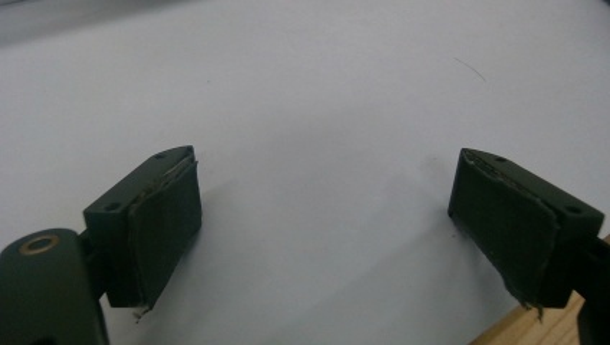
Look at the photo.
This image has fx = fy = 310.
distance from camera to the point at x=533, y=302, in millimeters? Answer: 62 mm
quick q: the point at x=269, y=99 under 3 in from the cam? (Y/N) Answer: N
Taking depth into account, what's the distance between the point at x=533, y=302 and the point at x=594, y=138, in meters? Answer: 0.102 m
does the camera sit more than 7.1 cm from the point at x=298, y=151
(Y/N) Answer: Y
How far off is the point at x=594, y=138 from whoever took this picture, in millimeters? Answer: 125 mm
